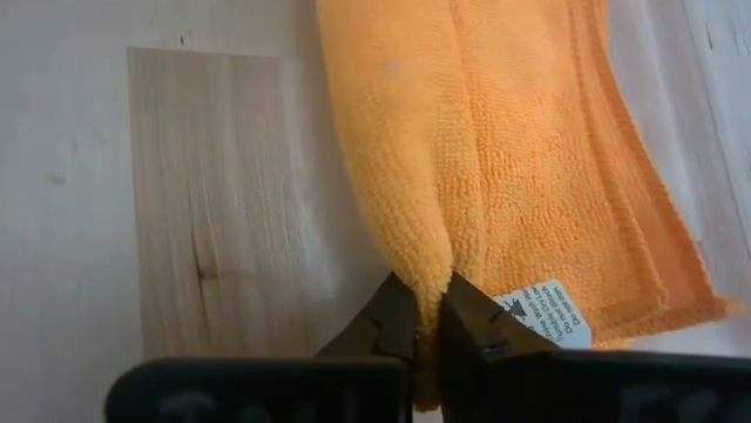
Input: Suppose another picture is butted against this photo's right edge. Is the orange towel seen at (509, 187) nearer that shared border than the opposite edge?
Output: Yes.
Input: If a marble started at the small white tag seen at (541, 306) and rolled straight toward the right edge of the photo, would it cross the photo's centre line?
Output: No.
